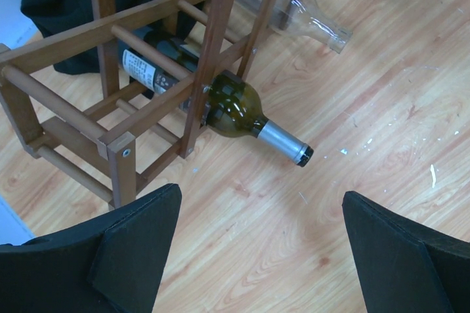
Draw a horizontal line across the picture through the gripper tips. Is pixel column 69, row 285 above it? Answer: Nope.
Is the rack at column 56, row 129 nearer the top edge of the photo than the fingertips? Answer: Yep.
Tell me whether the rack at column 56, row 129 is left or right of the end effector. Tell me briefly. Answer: Looks like left.
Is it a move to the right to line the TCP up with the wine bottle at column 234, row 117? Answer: nope
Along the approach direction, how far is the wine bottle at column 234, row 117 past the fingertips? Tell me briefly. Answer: Something like 0.172 m.
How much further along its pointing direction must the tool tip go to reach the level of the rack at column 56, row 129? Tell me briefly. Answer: Around 0.125 m forward.
